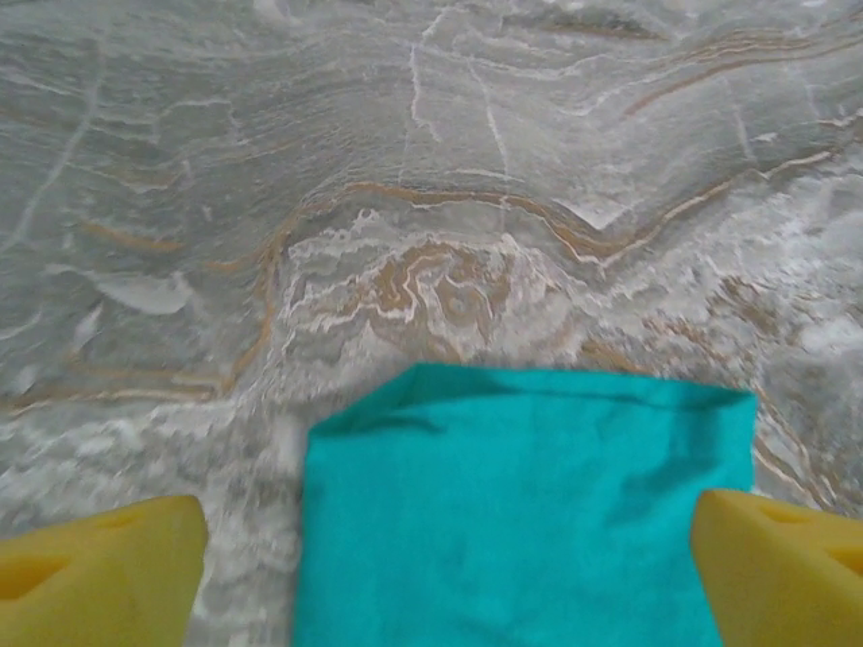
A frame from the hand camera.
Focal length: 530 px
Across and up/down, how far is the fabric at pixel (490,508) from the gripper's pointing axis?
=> right 16 mm, down 62 mm
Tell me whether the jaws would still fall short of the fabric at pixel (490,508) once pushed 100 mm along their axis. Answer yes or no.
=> no
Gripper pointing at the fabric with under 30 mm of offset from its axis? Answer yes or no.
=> no
